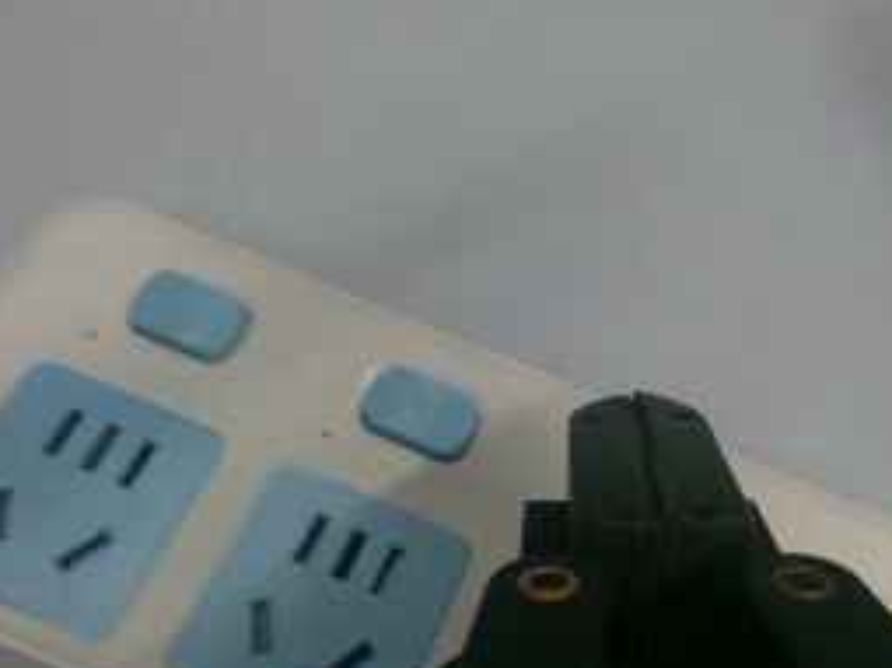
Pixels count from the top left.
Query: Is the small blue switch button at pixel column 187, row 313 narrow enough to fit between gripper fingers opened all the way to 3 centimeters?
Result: Yes
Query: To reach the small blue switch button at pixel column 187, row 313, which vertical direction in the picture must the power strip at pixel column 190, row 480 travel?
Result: Up
